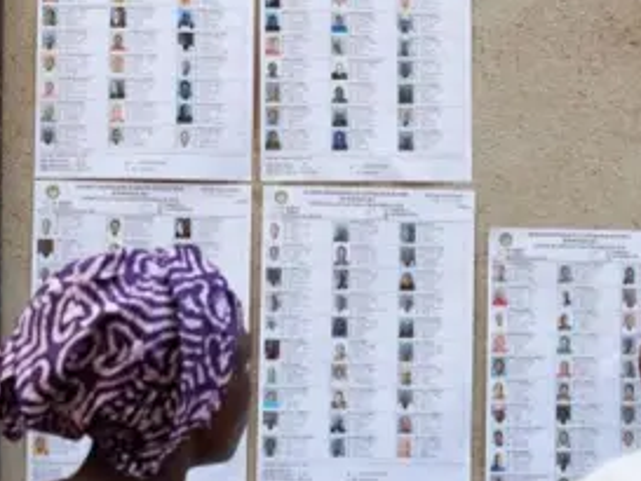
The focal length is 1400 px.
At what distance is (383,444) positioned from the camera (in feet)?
9.34

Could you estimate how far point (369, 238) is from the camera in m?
2.87

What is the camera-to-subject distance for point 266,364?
2.86 meters

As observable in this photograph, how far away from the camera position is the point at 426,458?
2.85 metres

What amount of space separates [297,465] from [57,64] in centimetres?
95

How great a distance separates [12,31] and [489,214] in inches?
41.4

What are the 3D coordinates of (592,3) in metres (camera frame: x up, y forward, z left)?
(0.51, 2.96, -0.58)

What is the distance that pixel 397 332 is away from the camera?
2.87m

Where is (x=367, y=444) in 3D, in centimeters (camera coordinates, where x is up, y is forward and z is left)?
(-42, 285, -10)

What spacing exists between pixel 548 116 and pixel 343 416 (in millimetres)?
764

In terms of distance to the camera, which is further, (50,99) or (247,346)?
(50,99)

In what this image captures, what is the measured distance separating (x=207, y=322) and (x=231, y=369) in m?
0.09

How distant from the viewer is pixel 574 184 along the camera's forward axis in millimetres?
2932

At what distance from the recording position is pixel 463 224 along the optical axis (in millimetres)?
2889

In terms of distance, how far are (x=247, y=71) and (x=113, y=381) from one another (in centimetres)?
133

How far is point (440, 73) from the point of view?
2909mm

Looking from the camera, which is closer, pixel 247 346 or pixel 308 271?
pixel 247 346

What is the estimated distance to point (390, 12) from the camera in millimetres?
2910

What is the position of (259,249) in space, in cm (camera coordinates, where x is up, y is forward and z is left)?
(-2, 288, 13)

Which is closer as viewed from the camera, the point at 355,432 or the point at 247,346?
the point at 247,346

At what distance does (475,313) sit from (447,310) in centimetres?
6
